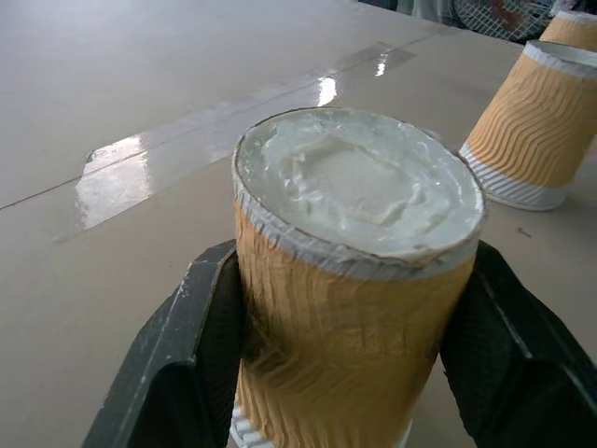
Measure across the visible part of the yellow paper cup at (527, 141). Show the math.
True size ≈ 9.6 cm
Edges: (500, 201), (571, 47)
Size in the image = √((571 − 500)² + (201 − 47)²) = 170 px
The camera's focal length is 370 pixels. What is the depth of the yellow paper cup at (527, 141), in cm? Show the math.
Depth = focal length × true size / size in the image = 370 × 9.6 / 170 = 20.9 cm
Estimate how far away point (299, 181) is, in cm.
7.5
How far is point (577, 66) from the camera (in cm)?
18.7
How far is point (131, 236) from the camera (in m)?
0.168
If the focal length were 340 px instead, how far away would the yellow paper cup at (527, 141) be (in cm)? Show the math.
Depth = focal length × true size / size in the image = 340 × 9.6 / 170 = 19.2 cm
